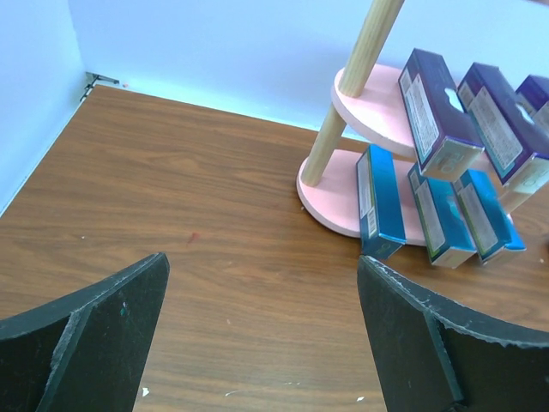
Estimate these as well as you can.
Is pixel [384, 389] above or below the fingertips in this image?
Below

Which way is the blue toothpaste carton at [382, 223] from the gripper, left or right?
Right

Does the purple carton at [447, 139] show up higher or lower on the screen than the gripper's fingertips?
Higher

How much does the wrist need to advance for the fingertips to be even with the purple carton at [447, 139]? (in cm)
16.6 centimetres

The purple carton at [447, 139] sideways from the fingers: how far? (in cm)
16.1 centimetres to the right

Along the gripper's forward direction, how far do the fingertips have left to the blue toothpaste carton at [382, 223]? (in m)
0.201 metres

